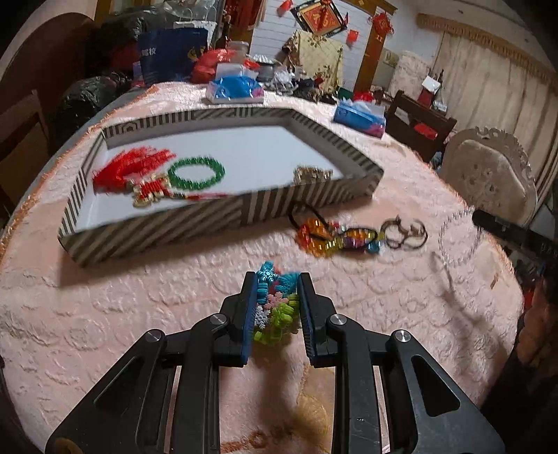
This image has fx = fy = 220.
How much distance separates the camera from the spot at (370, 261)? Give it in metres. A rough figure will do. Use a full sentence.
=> The spot at (370, 261) is at a depth of 0.18 metres.
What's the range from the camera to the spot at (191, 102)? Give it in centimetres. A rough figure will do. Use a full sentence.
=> Measured from the camera, the spot at (191, 102) is 44 centimetres away.
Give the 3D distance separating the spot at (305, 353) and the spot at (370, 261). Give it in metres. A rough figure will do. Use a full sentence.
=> The distance of the spot at (305, 353) from the spot at (370, 261) is about 0.10 metres.
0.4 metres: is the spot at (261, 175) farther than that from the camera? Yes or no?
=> No.
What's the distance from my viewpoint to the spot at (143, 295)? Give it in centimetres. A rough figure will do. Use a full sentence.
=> The camera sees the spot at (143, 295) at a depth of 12 centimetres.
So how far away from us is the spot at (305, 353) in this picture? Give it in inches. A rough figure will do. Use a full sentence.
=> In this image, the depth of the spot at (305, 353) is roughly 5 inches.
